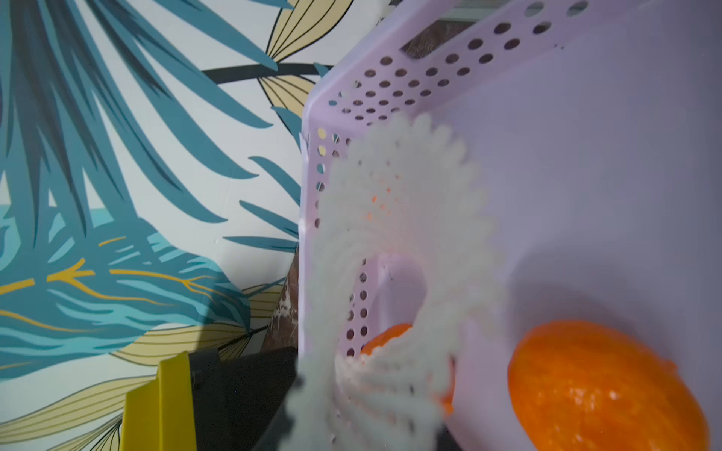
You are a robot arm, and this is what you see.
Prompt: Scanning the photo from its right edge to its left, does the centre come before or after the purple basket at pixel column 580, row 102?
Response: After.

Prompt: Pulling the purple basket at pixel column 580, row 102 to centre it in the picture: is the trailing edge its right or left side?
Response: Right.

